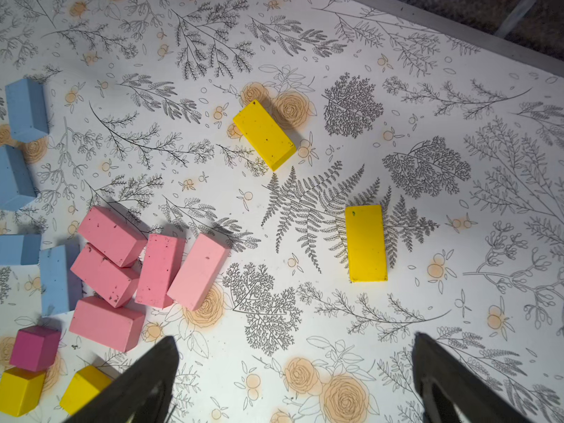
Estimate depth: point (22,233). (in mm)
268 mm.
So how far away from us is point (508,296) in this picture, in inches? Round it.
7 in.
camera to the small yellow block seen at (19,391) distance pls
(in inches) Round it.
9 in.
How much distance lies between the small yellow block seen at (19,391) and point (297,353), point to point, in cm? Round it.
26 cm.
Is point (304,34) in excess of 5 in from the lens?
Yes.
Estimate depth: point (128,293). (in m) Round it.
0.23 m.
